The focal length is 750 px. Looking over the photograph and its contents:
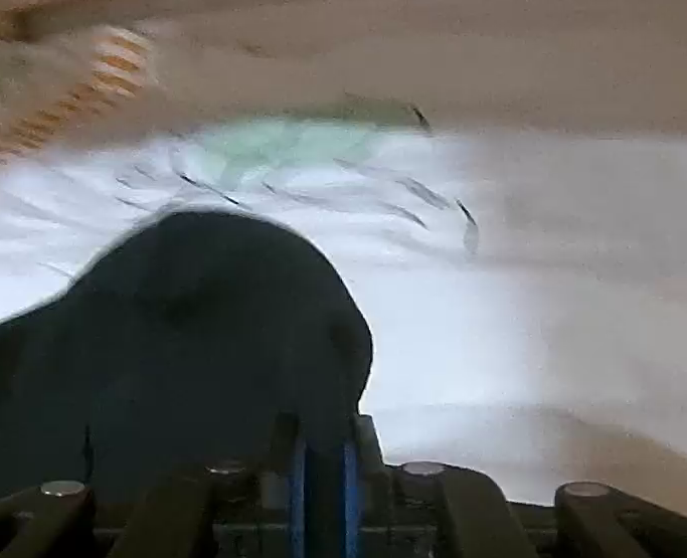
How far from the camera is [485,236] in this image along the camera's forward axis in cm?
40.1

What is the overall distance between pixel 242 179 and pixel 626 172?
279mm

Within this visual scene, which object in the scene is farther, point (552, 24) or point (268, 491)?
point (552, 24)

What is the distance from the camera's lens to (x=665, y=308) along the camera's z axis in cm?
31.6

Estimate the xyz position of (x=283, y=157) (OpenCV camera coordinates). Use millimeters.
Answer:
(-47, -95, 581)

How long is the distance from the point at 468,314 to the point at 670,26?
486mm

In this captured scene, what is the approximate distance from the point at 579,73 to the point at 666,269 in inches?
12.90

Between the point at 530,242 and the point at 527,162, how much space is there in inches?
4.50

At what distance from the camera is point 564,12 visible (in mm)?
739

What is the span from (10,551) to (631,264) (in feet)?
1.093

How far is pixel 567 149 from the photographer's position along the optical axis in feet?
1.617

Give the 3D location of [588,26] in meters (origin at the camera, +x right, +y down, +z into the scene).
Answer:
(0.246, -0.252, 0.698)

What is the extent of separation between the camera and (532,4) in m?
0.764

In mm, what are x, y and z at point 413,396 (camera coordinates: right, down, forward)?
(29, 48, 308)

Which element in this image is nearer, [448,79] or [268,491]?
[268,491]

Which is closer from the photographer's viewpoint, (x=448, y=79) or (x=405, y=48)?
(x=448, y=79)

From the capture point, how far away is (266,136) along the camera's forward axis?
641 millimetres

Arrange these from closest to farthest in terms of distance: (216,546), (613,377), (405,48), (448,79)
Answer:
(216,546) → (613,377) → (448,79) → (405,48)

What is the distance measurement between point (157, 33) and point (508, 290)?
0.818 meters

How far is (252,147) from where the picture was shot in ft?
2.060

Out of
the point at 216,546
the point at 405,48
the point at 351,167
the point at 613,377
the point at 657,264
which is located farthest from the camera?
the point at 405,48

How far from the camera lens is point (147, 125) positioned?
795 mm

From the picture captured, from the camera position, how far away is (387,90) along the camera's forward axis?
677 mm
